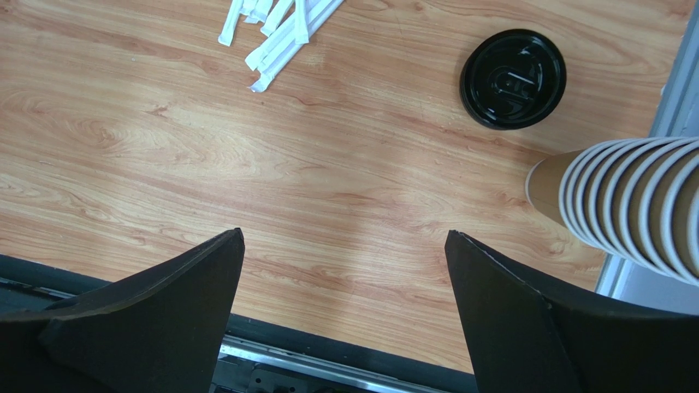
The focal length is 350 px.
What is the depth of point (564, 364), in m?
0.068
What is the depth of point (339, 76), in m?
0.366
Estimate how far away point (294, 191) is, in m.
0.383
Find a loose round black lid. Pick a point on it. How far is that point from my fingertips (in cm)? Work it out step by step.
Where the fingertips would meet: at (343, 235), depth: about 14.9 cm
Loose round black lid: at (513, 79), depth: about 33.5 cm
Forward = object depth - fingertip depth = 33.5 - 14.9 = 18.6 cm
Right of the fingertips: about 16.1 cm
Down from the fingertips: about -12.7 cm
Straight-line distance = sqrt(forward^2 + right^2 + down^2) = sqrt(18.6^2 + 16.1^2 + (-12.7)^2) = 27.7 cm
